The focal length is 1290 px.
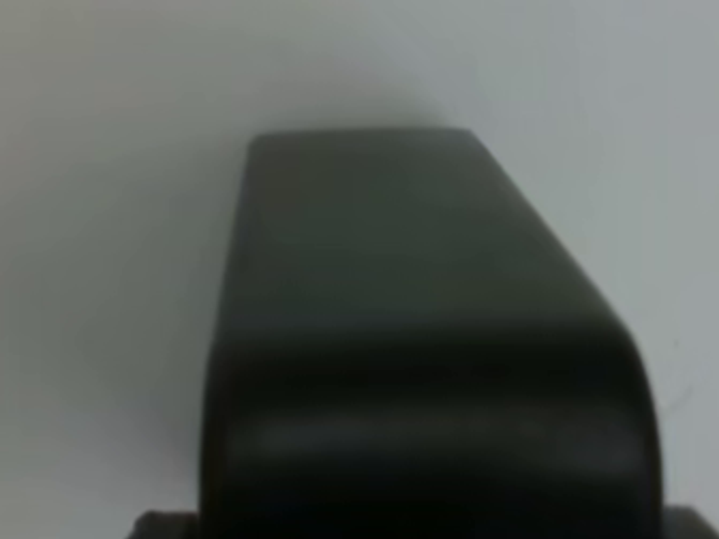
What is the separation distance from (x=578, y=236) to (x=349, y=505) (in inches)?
4.59

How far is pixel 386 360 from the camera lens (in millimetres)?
95

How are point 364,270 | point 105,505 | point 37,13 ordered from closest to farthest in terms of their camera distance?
point 364,270
point 37,13
point 105,505

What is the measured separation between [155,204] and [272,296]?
0.278ft

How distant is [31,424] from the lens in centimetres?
19.9

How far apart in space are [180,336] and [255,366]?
4.09 inches

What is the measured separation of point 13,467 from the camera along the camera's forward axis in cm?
20.2

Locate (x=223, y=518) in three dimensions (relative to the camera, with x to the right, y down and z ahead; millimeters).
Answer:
(-9, 17, 91)

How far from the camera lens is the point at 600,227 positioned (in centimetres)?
20.0

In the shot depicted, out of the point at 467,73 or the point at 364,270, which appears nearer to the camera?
the point at 364,270

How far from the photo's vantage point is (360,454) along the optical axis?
9.1 cm

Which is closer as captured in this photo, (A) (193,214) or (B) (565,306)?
(B) (565,306)

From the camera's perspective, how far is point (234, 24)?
0.589 feet

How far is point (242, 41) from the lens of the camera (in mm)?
181

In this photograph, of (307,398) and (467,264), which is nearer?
(307,398)

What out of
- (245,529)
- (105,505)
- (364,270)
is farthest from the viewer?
(105,505)

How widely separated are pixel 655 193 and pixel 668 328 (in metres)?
0.02

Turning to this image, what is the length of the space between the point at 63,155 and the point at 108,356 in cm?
3.2

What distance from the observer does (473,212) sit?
134mm

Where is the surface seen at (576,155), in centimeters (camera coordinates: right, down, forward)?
(3.3, -1.7, 19.4)

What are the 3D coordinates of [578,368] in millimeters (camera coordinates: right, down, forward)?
(16, 7, 95)

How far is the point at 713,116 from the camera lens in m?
0.20
